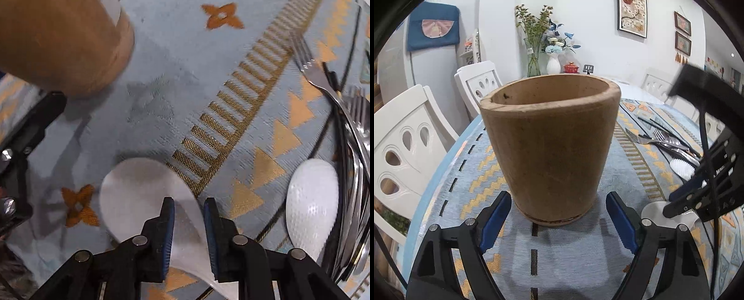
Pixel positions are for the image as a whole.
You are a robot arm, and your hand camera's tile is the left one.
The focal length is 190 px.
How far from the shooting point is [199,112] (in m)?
0.137

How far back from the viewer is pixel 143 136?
138mm

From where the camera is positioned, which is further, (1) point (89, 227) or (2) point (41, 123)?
(1) point (89, 227)

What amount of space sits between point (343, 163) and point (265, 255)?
0.426 feet

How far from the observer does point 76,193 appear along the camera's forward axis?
137mm

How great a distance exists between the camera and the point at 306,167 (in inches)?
4.90

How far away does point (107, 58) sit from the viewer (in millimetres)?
118

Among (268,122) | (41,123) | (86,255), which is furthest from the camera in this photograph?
(268,122)

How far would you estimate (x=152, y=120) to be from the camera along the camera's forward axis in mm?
138

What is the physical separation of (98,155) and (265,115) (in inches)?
5.23

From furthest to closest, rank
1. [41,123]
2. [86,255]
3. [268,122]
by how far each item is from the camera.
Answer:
[268,122]
[41,123]
[86,255]

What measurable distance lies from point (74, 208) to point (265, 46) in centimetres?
21.4

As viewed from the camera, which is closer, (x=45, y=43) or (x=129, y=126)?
(x=45, y=43)

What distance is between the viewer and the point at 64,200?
0.452ft

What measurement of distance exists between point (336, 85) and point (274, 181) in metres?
0.114

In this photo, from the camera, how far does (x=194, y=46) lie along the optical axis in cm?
14.0

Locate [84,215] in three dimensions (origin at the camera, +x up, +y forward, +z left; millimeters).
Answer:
(-55, 136, 84)

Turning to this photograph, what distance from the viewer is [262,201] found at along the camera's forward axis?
0.130 m

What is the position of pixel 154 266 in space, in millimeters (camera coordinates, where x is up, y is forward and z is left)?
(-45, 63, 12)

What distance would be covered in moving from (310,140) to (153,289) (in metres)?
0.183

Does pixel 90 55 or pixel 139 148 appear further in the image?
pixel 139 148

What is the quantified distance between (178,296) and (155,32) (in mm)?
230

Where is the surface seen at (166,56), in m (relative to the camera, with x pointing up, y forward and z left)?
(0.076, 0.140, 0.015)
